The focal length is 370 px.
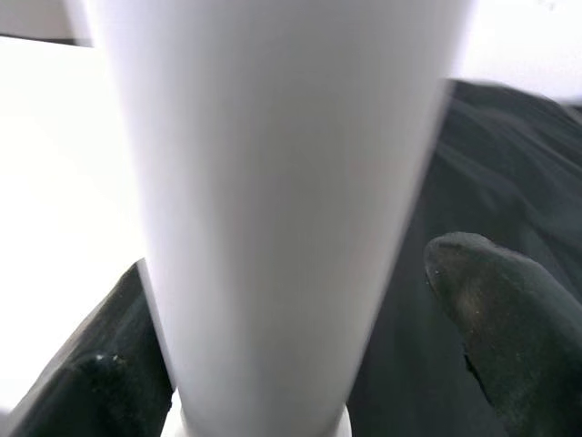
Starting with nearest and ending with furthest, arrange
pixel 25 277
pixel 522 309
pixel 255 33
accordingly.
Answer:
pixel 255 33 < pixel 522 309 < pixel 25 277

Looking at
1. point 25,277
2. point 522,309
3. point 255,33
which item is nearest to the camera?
point 255,33

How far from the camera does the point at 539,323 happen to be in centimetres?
6.2

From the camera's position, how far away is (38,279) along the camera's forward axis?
202 mm

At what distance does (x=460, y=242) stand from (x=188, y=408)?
68 millimetres

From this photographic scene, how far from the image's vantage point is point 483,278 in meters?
0.074

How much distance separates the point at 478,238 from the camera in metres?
0.085

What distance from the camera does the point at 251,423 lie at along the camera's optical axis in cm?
6.5

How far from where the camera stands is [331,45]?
44mm

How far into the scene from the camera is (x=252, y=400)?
6.2 centimetres

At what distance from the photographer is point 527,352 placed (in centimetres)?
6.3

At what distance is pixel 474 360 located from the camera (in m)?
0.076

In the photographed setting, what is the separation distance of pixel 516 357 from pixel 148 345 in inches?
2.54

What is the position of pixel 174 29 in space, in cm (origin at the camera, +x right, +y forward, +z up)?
(-1.4, 4.4, 2.2)

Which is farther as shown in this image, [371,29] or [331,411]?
[331,411]

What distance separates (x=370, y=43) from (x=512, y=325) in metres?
0.056

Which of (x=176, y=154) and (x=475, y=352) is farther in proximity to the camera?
(x=475, y=352)

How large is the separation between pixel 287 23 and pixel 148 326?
5.3 cm

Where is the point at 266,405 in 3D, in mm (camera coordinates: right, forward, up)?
(-4, 63, -33)

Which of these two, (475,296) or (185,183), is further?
(475,296)

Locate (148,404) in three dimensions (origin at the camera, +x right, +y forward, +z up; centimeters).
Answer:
(-2.5, 6.3, -3.3)

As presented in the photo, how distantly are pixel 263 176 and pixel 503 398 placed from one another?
0.059 meters

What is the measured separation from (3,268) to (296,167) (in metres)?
0.223
